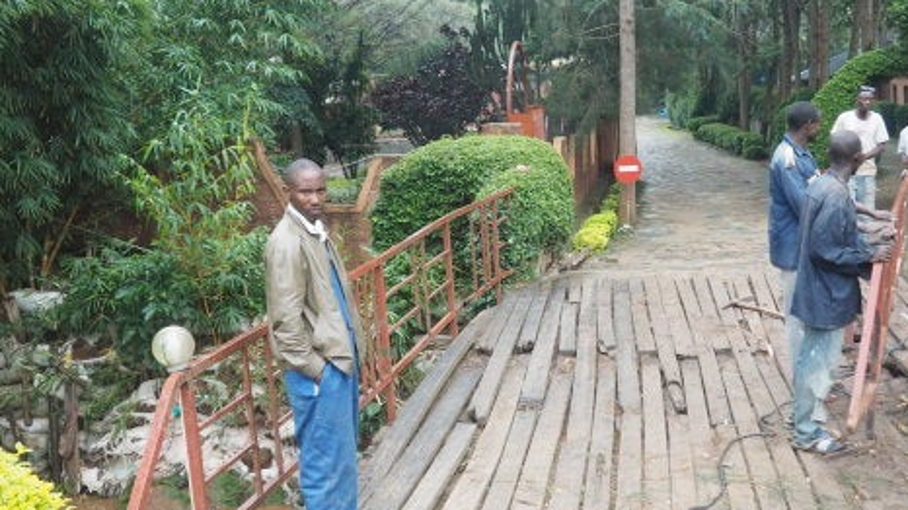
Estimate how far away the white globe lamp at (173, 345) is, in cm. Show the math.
Edge pixels: (173, 324), (173, 372)
Physical span ≈ 18.4 cm
Span in pixels = 372 − 324 = 48 px
Focal length ≈ 1010 px
Depth = focal length × physical span ÷ span in pixels = 1010 × 18.4 ÷ 48 = 387.2 cm
